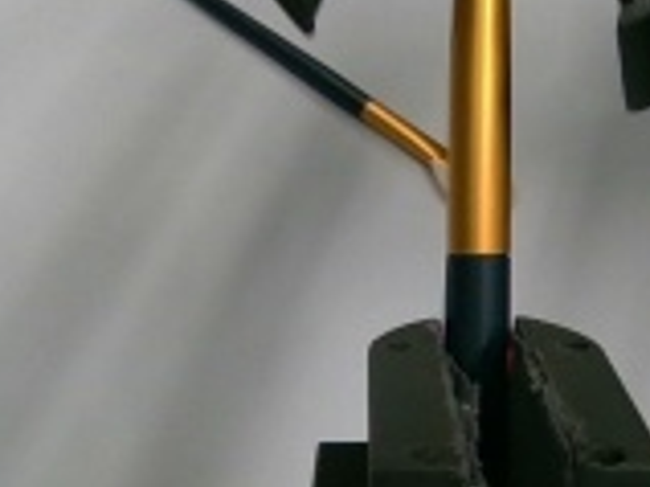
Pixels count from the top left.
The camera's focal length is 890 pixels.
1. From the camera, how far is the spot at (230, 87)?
30.3 centimetres
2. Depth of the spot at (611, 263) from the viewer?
27.1 centimetres
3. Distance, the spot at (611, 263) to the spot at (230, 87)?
13.6 centimetres
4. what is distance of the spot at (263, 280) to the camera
25.6 centimetres
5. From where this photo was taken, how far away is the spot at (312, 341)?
24.4 centimetres
